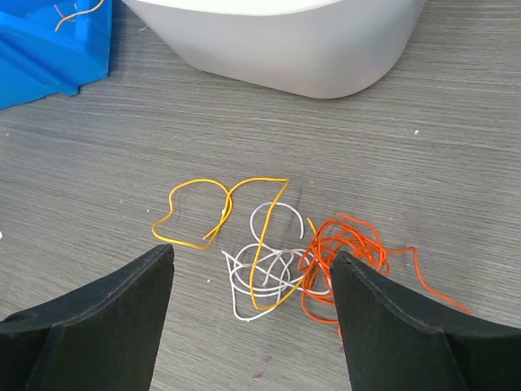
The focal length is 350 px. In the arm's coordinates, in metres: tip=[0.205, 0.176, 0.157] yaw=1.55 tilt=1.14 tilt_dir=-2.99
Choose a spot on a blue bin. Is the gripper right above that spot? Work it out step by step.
Blue bin: pixel (23, 62)
Spot straight below the gripper: (311, 277)
Gap right in the image ≈ -0.262 m
Gap up in the image ≈ 0.205 m
Image right, in the arm's axes = (cos(yaw), sin(yaw)) = (cos(1.55), sin(1.55)) = (0.021, 1.000)
Image up, in the arm's axes = (-sin(yaw), cos(yaw)) = (-1.000, 0.021)
Move = gap right × image right + gap up × image up = -0.262 × (0.021, 1.000) + 0.205 × (-1.000, 0.021) = (-0.211, -0.258) m
Goal = tip + move = (0.205, 0.176) + (-0.211, -0.258) = (-0.006, -0.082) m
Length of the move = √((-0.211)² + (-0.258)²) = 0.333 m
Lined up (within 0.02 m)? 0.333 ≥ 0.02, so no
